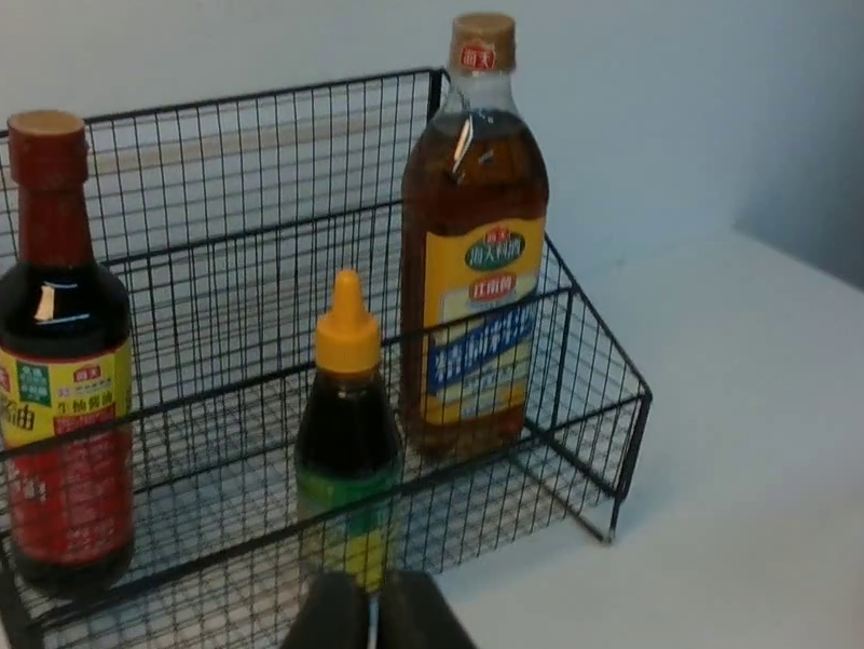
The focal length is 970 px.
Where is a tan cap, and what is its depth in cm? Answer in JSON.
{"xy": [478, 50], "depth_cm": 49.3}
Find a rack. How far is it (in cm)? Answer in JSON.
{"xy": [244, 185], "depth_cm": 65.6}
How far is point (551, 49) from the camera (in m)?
0.76
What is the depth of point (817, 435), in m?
0.75
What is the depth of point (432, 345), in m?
0.57
